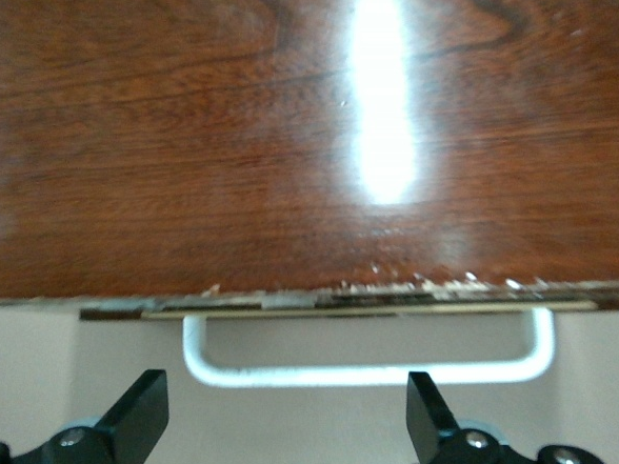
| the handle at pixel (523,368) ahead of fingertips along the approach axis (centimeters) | 16 |
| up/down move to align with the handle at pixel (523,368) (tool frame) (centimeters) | 6 down |
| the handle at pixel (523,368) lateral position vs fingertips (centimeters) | 18 right |
